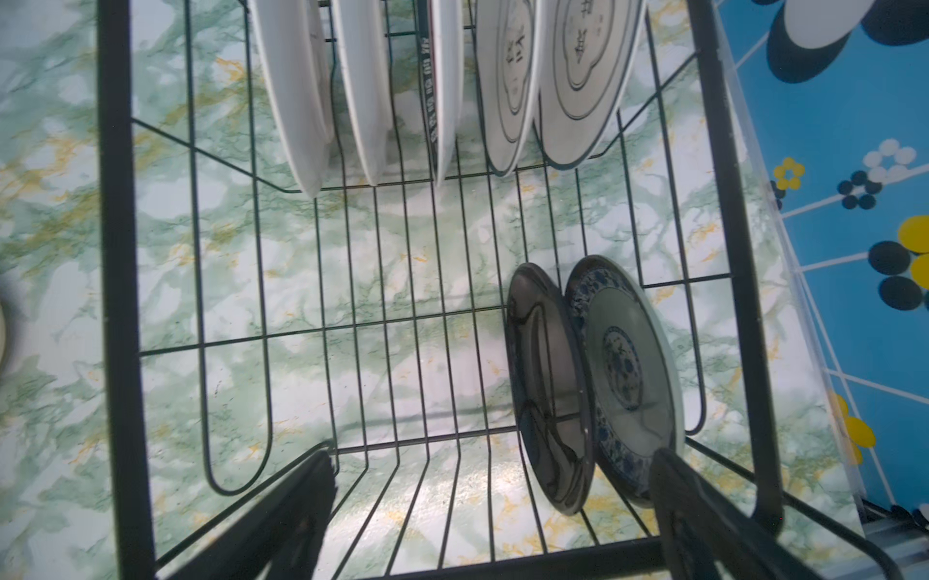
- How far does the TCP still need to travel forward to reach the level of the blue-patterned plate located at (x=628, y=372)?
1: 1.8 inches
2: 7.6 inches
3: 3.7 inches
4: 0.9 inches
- 3
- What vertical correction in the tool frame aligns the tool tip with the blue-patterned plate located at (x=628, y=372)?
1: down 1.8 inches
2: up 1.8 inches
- 1
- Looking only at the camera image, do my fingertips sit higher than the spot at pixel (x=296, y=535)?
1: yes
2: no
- 1
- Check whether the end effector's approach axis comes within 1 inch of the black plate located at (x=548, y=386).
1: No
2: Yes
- 1
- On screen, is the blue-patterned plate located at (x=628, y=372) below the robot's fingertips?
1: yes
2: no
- 2
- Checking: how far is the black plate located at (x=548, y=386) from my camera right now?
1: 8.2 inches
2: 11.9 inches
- 1
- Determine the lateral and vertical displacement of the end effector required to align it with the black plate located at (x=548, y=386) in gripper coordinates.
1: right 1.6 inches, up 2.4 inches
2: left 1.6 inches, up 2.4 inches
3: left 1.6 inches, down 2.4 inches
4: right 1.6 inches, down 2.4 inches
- 4
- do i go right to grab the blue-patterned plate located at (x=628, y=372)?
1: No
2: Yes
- 2
